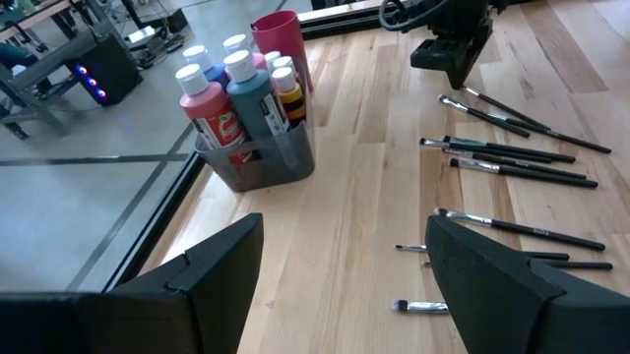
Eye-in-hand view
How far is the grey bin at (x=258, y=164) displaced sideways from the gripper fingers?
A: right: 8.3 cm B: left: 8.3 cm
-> B: left: 8.3 cm
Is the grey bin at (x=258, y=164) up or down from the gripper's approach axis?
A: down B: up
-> A: down
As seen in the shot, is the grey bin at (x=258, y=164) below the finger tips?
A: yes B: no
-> B: no
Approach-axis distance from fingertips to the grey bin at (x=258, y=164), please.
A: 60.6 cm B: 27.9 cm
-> B: 27.9 cm
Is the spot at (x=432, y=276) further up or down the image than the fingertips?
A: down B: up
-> A: down
